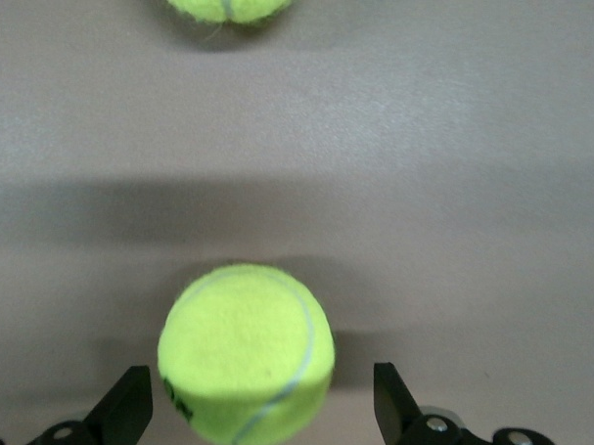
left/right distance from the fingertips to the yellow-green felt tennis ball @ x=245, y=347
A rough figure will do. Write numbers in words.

left three millimetres

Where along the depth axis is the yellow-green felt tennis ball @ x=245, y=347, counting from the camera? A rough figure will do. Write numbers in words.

one hundred twenty millimetres

